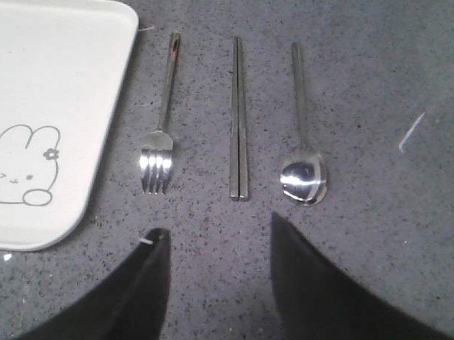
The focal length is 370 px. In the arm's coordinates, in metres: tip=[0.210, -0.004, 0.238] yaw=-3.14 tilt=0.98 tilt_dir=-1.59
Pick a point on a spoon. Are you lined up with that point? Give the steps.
Spoon: at (303, 171)
Going straight down, the gripper lands at: (219, 333)
Offset right in the picture ≈ 0.068 m
Offset up in the picture ≈ 0.115 m
Picture right, in the arm's axes = (cos(yaw), sin(yaw)) = (cos(-3.14), sin(-3.14)) = (-1.000, -0.002)
Picture up, in the arm's axes = (-sin(yaw), cos(yaw)) = (0.002, -1.000)
Move = offset right * picture right + offset up * picture up = 0.068 * (-1.000, -0.002) + 0.115 * (0.002, -1.000) = (-0.068, -0.115) m
Target = tip + move = (0.210, -0.004) + (-0.068, -0.115) = (0.142, -0.119) m
Length of the move = sqrt((-0.068)^2 + (-0.115)^2) = 0.134 m
Lined up (within 0.02 m)? 0.134 >= 0.02, so no
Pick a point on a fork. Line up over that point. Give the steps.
Fork: at (156, 142)
Going straight down, the gripper lands at: (219, 333)
Offset right in the picture ≈ -0.049 m
Offset up in the picture ≈ 0.140 m
Picture right, in the arm's axes = (cos(yaw), sin(yaw)) = (cos(-3.14), sin(-3.14)) = (-1.000, -0.002)
Picture up, in the arm's axes = (-sin(yaw), cos(yaw)) = (0.002, -1.000)
Move = offset right * picture right + offset up * picture up = -0.049 * (-1.000, -0.002) + 0.140 * (0.002, -1.000) = (0.049, -0.140) m
Target = tip + move = (0.210, -0.004) + (0.049, -0.140) = (0.259, -0.144) m
Length of the move = sqrt(0.049^2 + (-0.140)^2) = 0.148 m
Lined up before moving (within 0.02 m)? 0.148 >= 0.02, so no
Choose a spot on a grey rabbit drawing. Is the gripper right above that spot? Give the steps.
Grey rabbit drawing: at (19, 172)
Going straight down, the gripper lands at: (219, 333)
Offset right in the picture ≈ -0.149 m
Offset up in the picture ≈ 0.109 m
Picture right, in the arm's axes = (cos(yaw), sin(yaw)) = (cos(-3.14), sin(-3.14)) = (-1.000, -0.002)
Picture up, in the arm's axes = (-sin(yaw), cos(yaw)) = (0.002, -1.000)
Move = offset right * picture right + offset up * picture up = -0.149 * (-1.000, -0.002) + 0.109 * (0.002, -1.000) = (0.149, -0.109) m
Target = tip + move = (0.210, -0.004) + (0.149, -0.109) = (0.359, -0.113) m
Length of the move = sqrt(0.149^2 + (-0.109)^2) = 0.185 m
Lined up (within 0.02 m)? 0.185 >= 0.02, so no
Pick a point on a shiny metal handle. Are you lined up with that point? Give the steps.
Shiny metal handle: at (175, 38)
Going straight down, the gripper lands at: (219, 333)
Offset right in the picture ≈ -0.041 m
Offset up in the picture ≈ 0.272 m
Picture right, in the arm's axes = (cos(yaw), sin(yaw)) = (cos(-3.14), sin(-3.14)) = (-1.000, -0.002)
Picture up, in the arm's axes = (-sin(yaw), cos(yaw)) = (0.002, -1.000)
Move = offset right * picture right + offset up * picture up = -0.041 * (-1.000, -0.002) + 0.272 * (0.002, -1.000) = (0.042, -0.272) m
Target = tip + move = (0.210, -0.004) + (0.042, -0.272) = (0.252, -0.276) m
Length of the move = sqrt(0.042^2 + (-0.272)^2) = 0.275 m
Lined up (within 0.02 m)? 0.275 >= 0.02, so no
